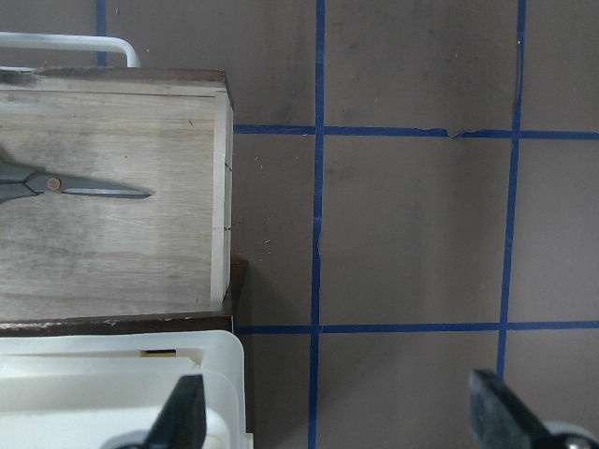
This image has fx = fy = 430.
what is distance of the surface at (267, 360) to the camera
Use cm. about 53.1 cm
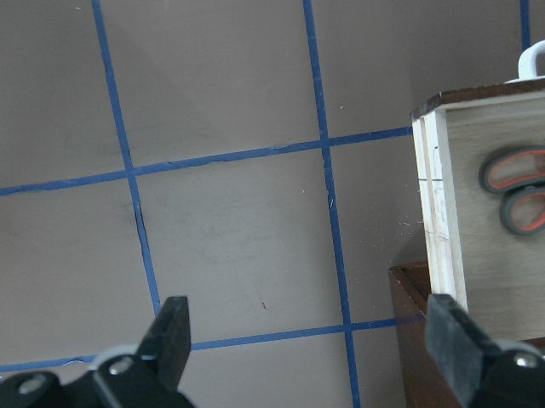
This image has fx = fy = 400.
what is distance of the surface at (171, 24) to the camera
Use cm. about 45.6 cm
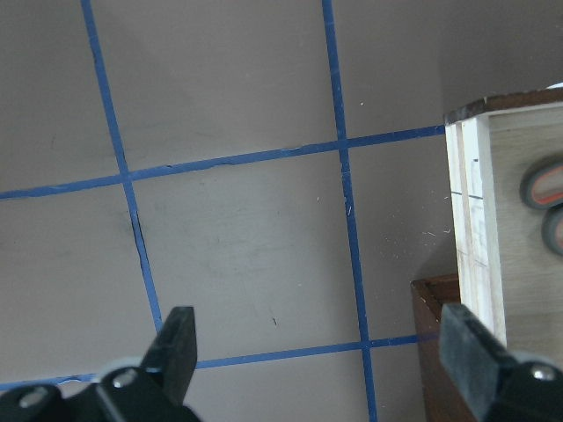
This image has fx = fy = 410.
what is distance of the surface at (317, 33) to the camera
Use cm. about 41.4 cm
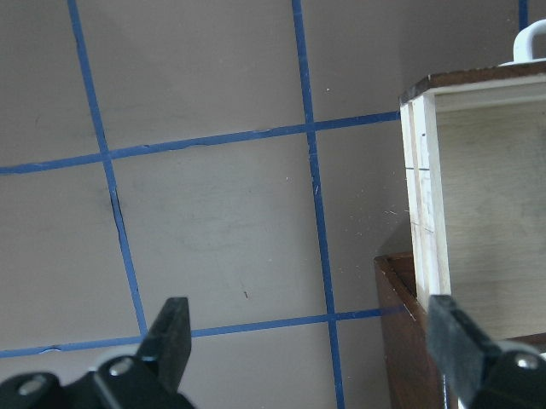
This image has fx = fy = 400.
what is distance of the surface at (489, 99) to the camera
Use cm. about 32.0 cm
